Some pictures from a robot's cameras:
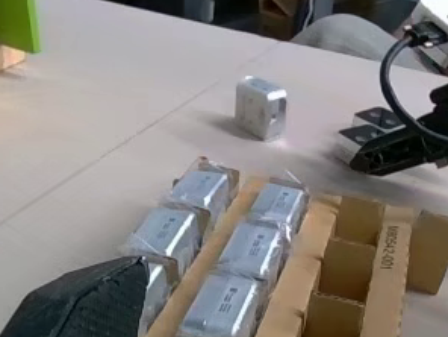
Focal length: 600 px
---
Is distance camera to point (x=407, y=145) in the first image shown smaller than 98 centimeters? Yes.
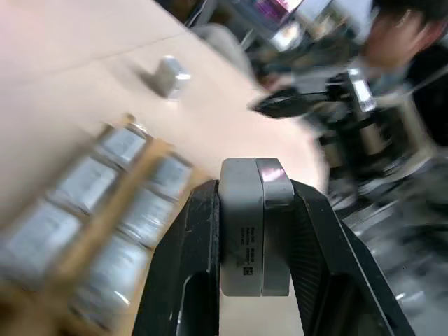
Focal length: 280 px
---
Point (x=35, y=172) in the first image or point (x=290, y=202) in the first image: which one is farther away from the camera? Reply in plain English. It's point (x=35, y=172) in the first image.
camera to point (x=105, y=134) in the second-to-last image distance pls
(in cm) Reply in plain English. 50.7 centimeters or so.
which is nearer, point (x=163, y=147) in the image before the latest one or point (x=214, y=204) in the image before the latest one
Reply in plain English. The nearer one is point (x=214, y=204) in the image before the latest one.
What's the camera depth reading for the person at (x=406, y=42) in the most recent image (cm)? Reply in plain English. Estimated at 80.9 centimeters.
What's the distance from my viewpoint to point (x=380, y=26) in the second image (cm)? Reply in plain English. Approximately 81.6 centimeters.
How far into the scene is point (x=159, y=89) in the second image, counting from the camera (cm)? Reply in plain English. I'd estimate 39.4 centimeters.
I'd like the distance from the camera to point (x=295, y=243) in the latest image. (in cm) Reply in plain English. It's about 7.6 centimeters away.
